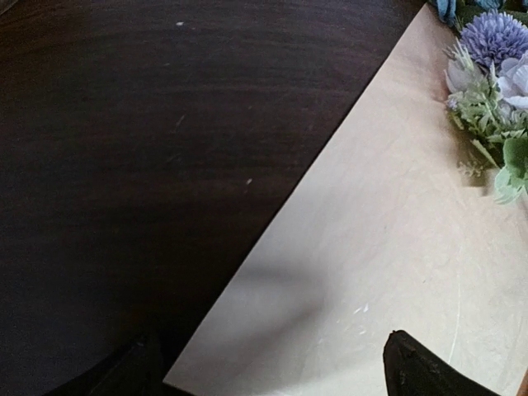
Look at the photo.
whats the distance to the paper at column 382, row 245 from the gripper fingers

Around 7.4cm.

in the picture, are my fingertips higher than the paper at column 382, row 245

No.

